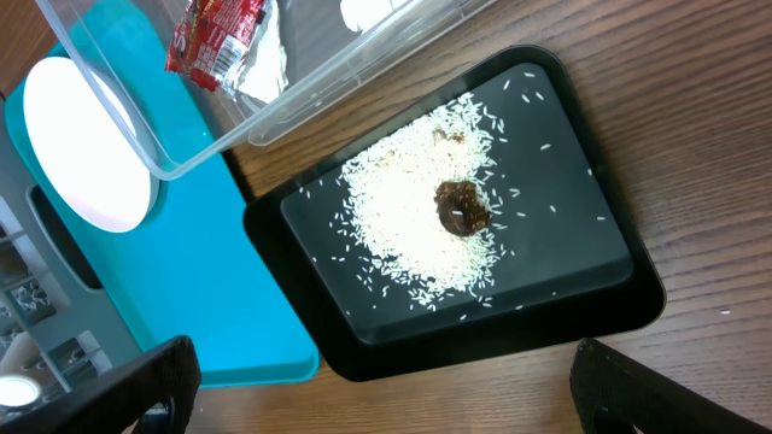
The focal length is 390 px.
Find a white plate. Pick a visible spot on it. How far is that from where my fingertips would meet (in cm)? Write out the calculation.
Where the fingertips would meet: pixel (381, 359), depth ≈ 9.5 cm
White plate: pixel (98, 174), depth ≈ 44.0 cm
Forward = object depth − fingertip depth = 44.0 − 9.5 = 34.5 cm
Right of the fingertips ≈ -32.2 cm
Down from the fingertips ≈ -8.2 cm
Total distance = √(forward² + right² + down²) = √(34.5² + (-32.2)² + (-8.2)²) = 47.9 cm
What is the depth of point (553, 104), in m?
0.247
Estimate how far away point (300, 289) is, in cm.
36.8
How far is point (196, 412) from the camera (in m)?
0.572
